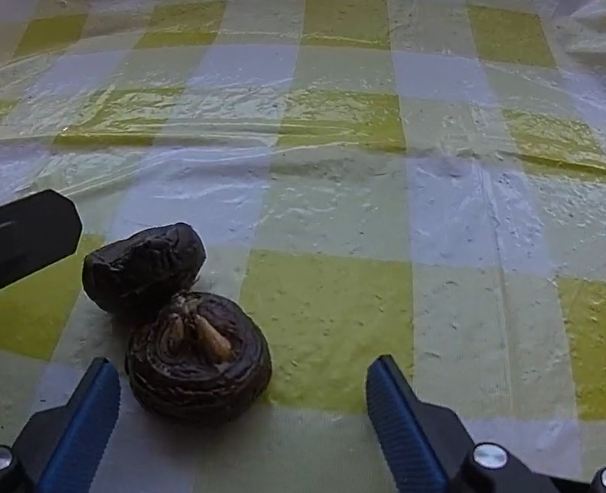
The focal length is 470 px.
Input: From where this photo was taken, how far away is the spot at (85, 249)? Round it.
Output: Approx. 0.16m.
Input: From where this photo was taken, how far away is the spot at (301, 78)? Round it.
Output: Approx. 0.24m.
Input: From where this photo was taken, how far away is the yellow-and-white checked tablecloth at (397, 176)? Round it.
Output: Approx. 0.19m.
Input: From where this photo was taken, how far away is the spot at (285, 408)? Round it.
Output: Approx. 0.13m.
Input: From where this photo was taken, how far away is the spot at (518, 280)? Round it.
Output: Approx. 0.15m.
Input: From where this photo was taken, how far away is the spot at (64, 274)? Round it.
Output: Approx. 0.16m.
